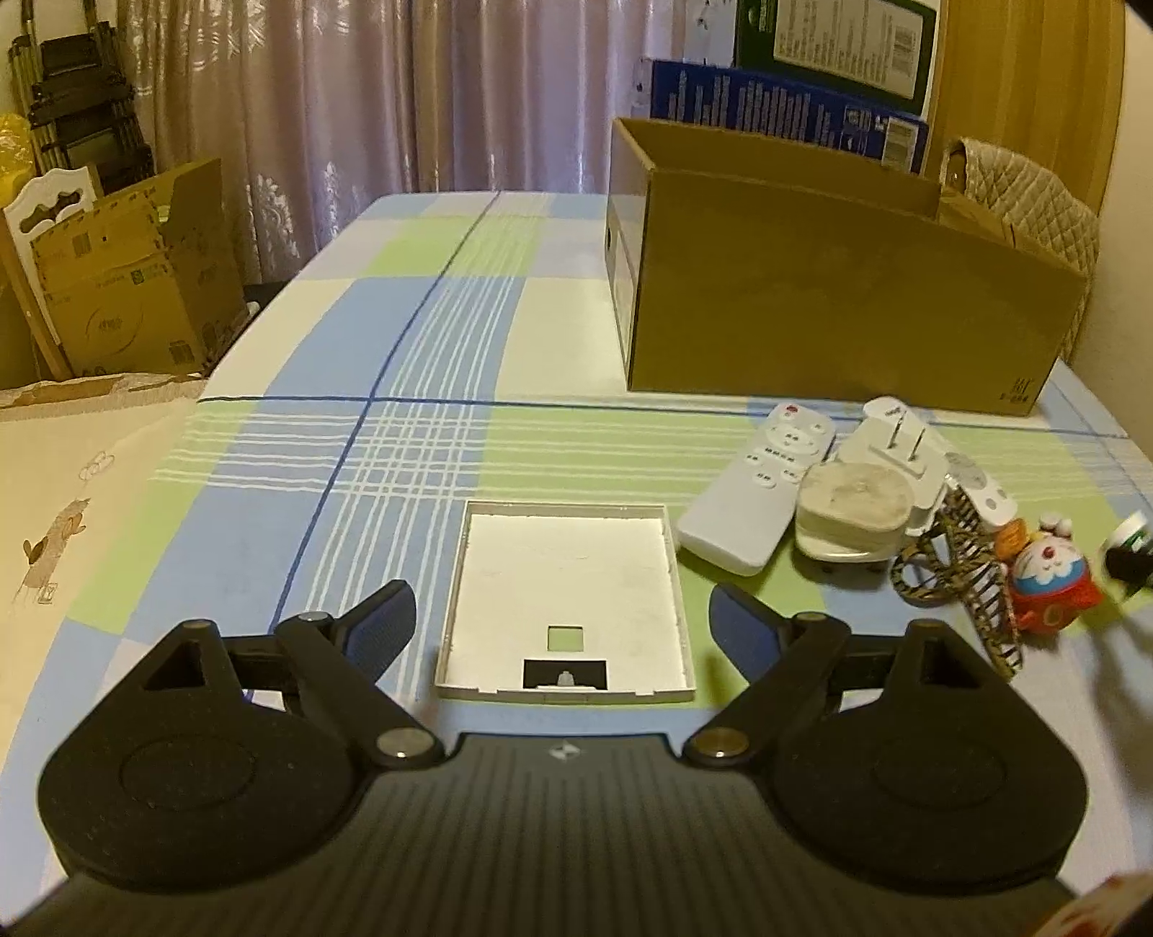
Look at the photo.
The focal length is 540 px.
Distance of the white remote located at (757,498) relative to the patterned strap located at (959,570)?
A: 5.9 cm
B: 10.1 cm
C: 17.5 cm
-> B
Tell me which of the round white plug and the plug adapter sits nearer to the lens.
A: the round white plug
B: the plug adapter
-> A
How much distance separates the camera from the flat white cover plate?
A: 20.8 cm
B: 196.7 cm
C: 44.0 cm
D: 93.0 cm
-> A
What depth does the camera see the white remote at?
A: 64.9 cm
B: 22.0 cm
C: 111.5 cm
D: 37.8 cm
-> B
